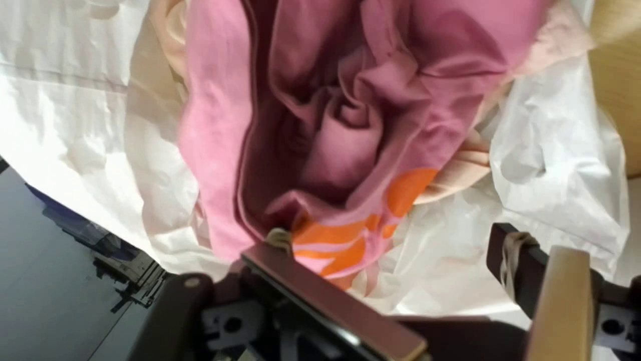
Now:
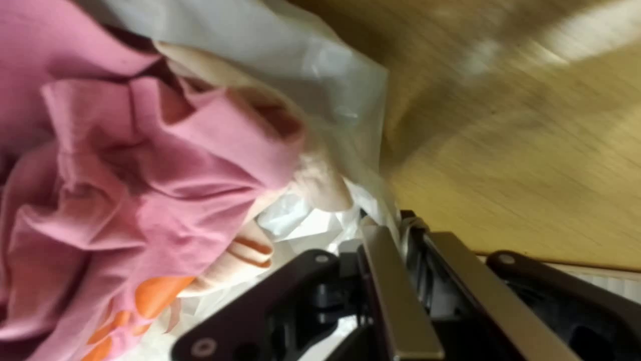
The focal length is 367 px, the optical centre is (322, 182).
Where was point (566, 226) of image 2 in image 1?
out of view
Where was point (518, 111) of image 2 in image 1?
out of view
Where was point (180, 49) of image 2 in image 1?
out of view
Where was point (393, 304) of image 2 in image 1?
on the gripper
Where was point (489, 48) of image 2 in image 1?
out of view
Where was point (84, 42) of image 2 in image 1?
out of view
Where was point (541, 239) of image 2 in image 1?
out of view
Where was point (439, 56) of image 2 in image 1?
out of view
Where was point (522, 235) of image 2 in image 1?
out of view
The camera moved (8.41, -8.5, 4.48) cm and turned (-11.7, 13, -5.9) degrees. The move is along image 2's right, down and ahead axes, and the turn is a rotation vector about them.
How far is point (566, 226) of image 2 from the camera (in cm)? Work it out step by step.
In image 1: out of view, so can't triangulate
Depth by eye ~ 17.3 cm
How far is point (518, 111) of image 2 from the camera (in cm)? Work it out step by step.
In image 1: out of view, so can't triangulate
Depth by eye ~ 13.2 cm
